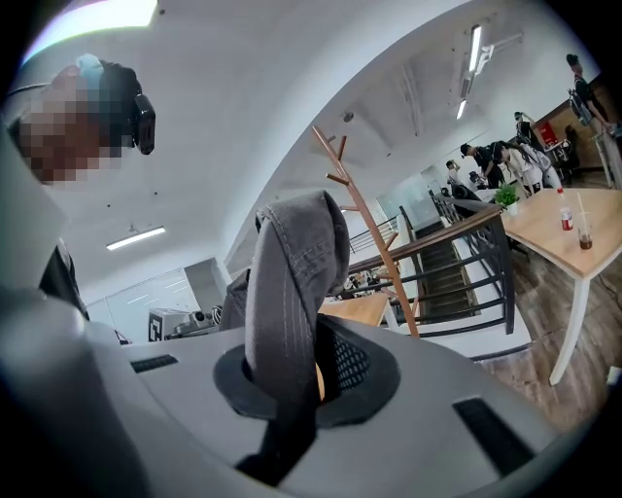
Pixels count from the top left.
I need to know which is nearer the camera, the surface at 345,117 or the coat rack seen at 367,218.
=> The coat rack seen at 367,218.
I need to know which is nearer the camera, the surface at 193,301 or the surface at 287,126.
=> The surface at 287,126.
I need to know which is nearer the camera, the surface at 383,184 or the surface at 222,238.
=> The surface at 222,238.
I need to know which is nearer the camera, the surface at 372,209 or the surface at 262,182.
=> The surface at 262,182.
